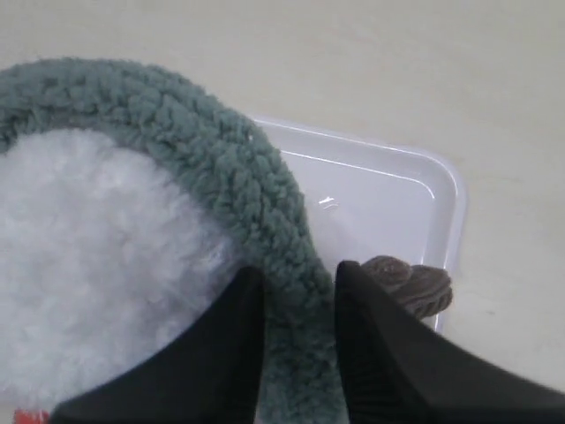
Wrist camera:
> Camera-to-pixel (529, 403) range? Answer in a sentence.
I'd estimate 2.1 inches.
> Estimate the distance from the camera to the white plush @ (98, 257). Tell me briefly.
Approximately 4.4 inches.
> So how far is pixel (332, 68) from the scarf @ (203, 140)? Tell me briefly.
Estimated: 8.9 inches.
